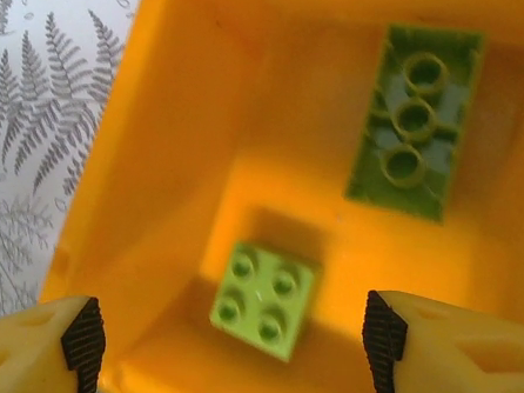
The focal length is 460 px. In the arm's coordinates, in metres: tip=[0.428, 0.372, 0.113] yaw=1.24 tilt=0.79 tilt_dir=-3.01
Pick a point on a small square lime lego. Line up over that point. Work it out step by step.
Small square lime lego: at (262, 299)
Going straight down, the gripper lands at: (318, 290)
Gap right in the image ≈ -0.019 m
Gap up in the image ≈ -0.003 m
Image right, in the arm's axes = (cos(yaw), sin(yaw)) = (cos(1.24), sin(1.24)) = (0.325, 0.946)
Image up, in the arm's axes = (-sin(yaw), cos(yaw)) = (-0.946, 0.325)
Move = gap right × image right + gap up × image up = -0.019 × (0.325, 0.946) + (-0.003) × (-0.946, 0.325) = (-0.003, -0.019) m
Goal = tip + move = (0.428, 0.372) + (-0.003, -0.019) = (0.425, 0.353) m
Distance to move = √((-0.003)² + (-0.019)²) = 0.019 m
Lined up before moving (within 0.02 m)? 0.019 < 0.02, so yes
